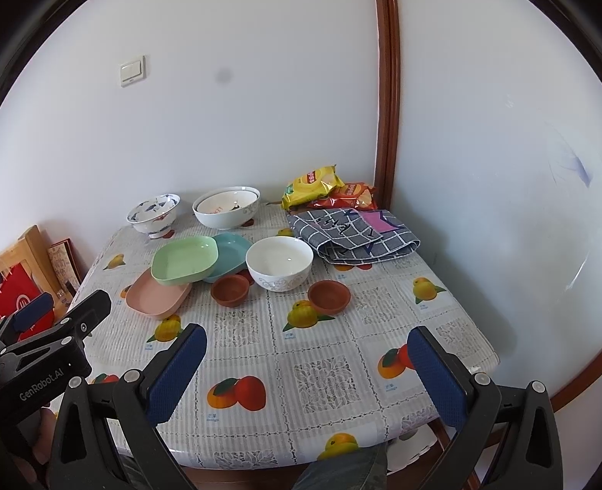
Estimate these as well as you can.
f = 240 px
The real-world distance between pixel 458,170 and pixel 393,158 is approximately 0.294 m.
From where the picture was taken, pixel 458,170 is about 0.476 m away.
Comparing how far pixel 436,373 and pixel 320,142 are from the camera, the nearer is pixel 436,373.
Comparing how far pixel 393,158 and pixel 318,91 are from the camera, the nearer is pixel 318,91.
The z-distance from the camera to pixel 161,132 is 0.589 m.
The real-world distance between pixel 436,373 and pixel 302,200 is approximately 0.619 m.
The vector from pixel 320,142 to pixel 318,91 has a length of 0.176 m.
